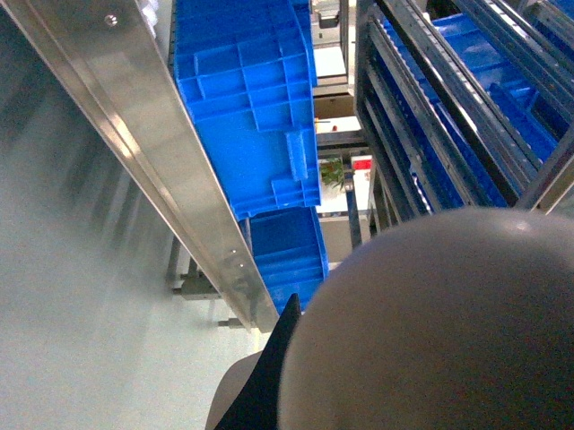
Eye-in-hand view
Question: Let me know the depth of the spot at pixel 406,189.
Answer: ~1214mm

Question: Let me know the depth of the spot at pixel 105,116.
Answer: ~377mm

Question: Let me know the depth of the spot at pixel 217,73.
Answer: ~419mm

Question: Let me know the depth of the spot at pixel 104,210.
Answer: ~835mm

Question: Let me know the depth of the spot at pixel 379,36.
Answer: ~1334mm

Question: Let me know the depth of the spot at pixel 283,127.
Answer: ~477mm

